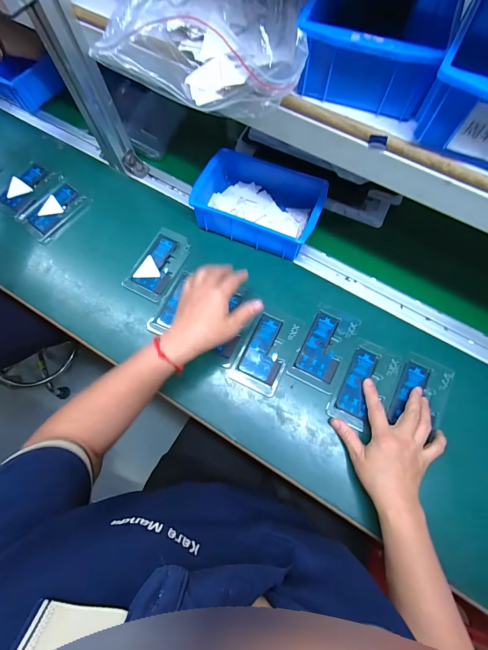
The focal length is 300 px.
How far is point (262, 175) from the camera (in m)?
0.49
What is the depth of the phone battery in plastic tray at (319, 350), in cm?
46.5
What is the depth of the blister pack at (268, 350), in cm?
46.6
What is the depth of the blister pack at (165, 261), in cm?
51.8
